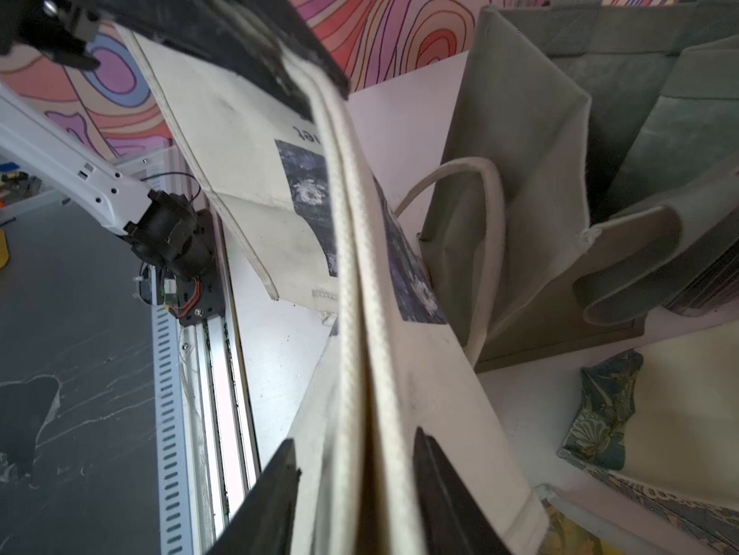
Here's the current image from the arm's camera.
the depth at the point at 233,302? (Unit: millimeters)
It's roughly 496 mm from the lens.

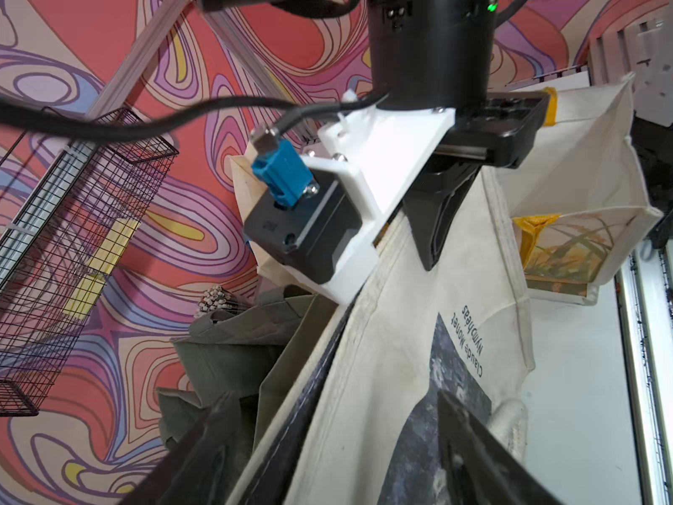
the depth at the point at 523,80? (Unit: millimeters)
It's roughly 644 mm from the lens.

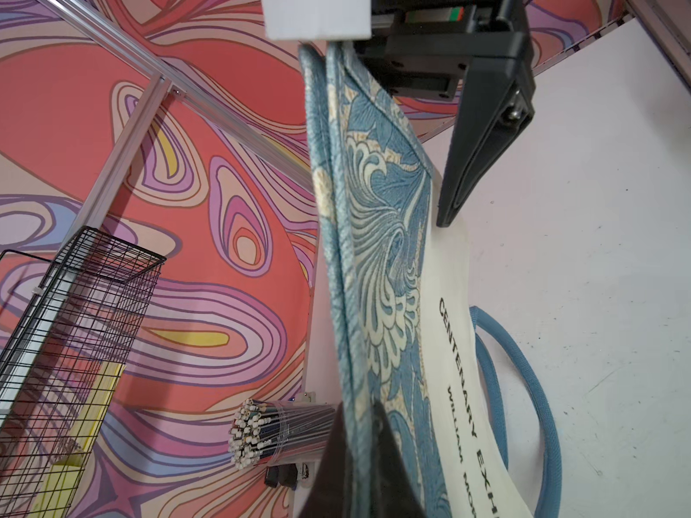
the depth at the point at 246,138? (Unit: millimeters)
It's roughly 740 mm from the lens.

